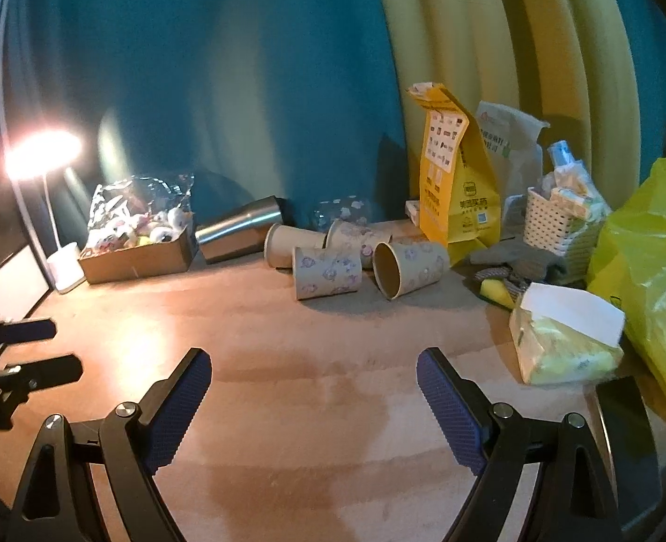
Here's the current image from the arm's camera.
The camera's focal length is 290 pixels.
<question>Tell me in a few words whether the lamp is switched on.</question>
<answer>Yes, it is lit.</answer>
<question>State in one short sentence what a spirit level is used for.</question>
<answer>A spirit level checks whether a surface is perfectly horizontal or vertical.</answer>
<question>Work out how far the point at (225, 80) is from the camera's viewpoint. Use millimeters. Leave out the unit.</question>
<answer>397</answer>
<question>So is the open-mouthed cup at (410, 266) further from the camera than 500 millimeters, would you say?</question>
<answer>no</answer>
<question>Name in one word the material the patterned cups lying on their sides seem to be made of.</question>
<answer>Paper</answer>
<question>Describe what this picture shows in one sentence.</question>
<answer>Black gripper fingers reach over a tan surface holding paper cups, a metal cylinder, bags, a tissue pack and a lit lamp, with blue and yellow curtains behind.</answer>
